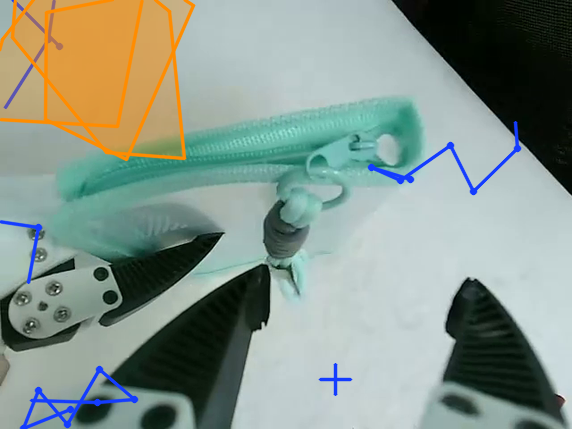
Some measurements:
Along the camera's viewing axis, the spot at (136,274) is 20.0 centimetres out.
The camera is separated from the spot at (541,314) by 39.3 centimetres.
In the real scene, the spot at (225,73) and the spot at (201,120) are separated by 5.9 centimetres, point to point.
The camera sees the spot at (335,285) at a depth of 35.2 centimetres.
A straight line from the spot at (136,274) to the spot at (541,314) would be 38.3 centimetres long.
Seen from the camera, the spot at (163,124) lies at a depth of 36.5 centimetres.
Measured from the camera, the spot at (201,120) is 37.6 centimetres away.
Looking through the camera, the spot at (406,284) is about 37.0 centimetres away.
